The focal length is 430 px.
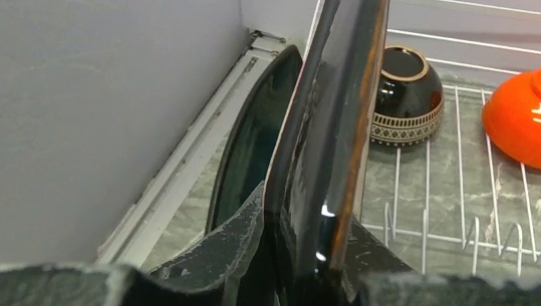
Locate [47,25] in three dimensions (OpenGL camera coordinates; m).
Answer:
(-0.149, 0.086, -0.308)

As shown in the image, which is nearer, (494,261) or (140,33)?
(494,261)

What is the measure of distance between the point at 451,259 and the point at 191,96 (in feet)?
1.07

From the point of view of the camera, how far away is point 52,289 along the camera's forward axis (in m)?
0.04

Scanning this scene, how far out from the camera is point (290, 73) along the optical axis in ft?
0.79

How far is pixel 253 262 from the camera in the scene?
8.3 cm

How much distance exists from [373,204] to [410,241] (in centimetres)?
4.7

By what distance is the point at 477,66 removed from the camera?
462mm

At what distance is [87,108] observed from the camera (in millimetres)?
364

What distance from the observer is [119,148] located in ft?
1.37

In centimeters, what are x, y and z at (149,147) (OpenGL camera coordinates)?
(-12.2, 0.5, -46.0)

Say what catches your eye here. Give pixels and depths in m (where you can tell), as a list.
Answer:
- dark teal plate [244,150]: 0.204 m
- dark brown bowl [408,95]: 0.387 m
- brown square floral plate [344,80]

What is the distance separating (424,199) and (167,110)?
0.28 m

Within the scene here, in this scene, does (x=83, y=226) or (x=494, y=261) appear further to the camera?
(x=83, y=226)

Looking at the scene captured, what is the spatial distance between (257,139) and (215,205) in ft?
0.14

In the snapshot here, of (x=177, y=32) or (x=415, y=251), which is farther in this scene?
(x=177, y=32)

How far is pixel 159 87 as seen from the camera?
44.5 cm

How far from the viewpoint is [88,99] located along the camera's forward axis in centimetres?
36.3
